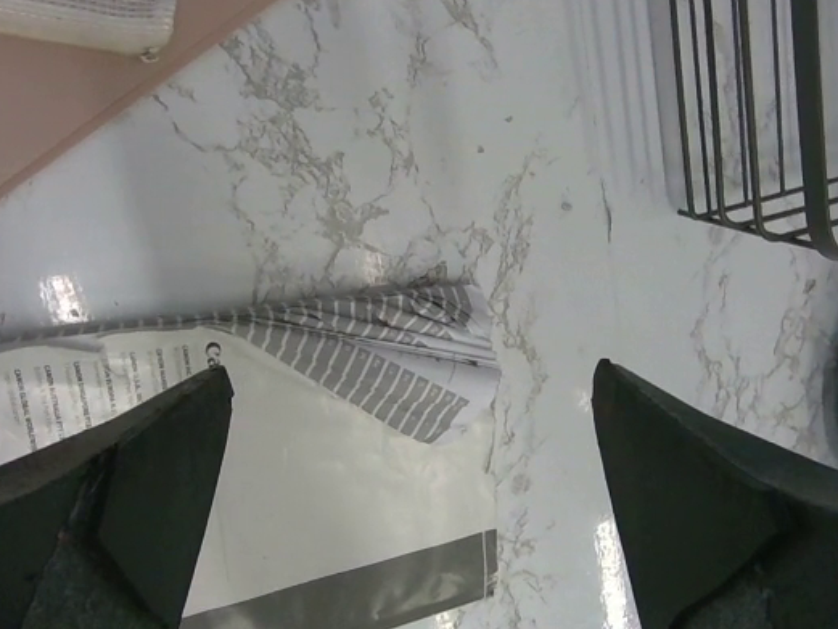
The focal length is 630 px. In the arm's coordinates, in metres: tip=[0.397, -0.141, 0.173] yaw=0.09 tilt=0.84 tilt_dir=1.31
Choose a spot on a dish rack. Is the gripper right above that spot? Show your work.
Dish rack: at (784, 124)
Spot straight below the gripper: (299, 312)
Error right in the picture ≈ 0.311 m
Error up in the picture ≈ 0.105 m
Picture right, in the arm's axes = (cos(yaw), sin(yaw)) = (cos(0.09), sin(0.09)) = (0.996, 0.090)
Picture up, in the arm's axes = (-sin(yaw), cos(yaw)) = (-0.090, 0.996)
Move = error right · picture right + error up · picture up = 0.311 · (0.996, 0.090) + 0.105 · (-0.090, 0.996) = (0.300, 0.133) m
Goal = tip + move = (0.397, -0.141) + (0.300, 0.133) = (0.697, -0.008) m
Length of the move = √(0.300² + 0.133²) = 0.328 m
Lined up (within 0.02 m)? 0.328 ≥ 0.02, so no
